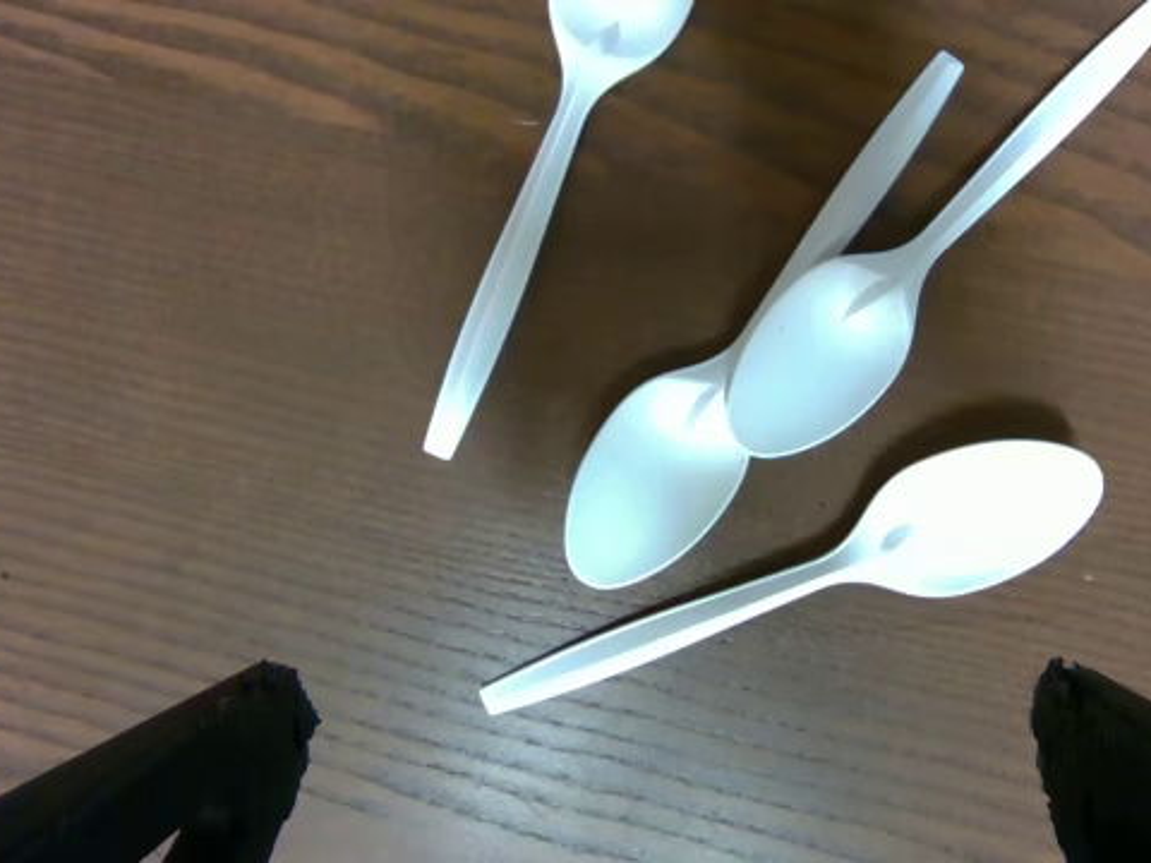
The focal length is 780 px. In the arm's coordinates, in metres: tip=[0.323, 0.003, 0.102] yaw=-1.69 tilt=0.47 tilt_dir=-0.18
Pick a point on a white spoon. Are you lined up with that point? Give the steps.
White spoon: at (979, 511)
Spot straight below the gripper: (647, 575)
Offset right in the picture: about 0.084 m
Offset up in the picture: about 0.017 m
Picture right, in the arm's axes = (cos(yaw), sin(yaw)) = (cos(-1.69), sin(-1.69)) = (-0.119, -0.993)
Picture up, in the arm's axes = (-sin(yaw), cos(yaw)) = (0.993, -0.119)
Move = offset right * picture right + offset up * picture up = 0.084 * (-0.119, -0.993) + 0.017 * (0.993, -0.119) = (0.007, -0.085) m
Target = tip + move = (0.323, 0.003) + (0.007, -0.085) = (0.330, -0.082) m
Length of the move = sqrt(0.007^2 + (-0.085)^2) = 0.085 m
Lined up (within 0.02 m)? 0.085 >= 0.02, so no
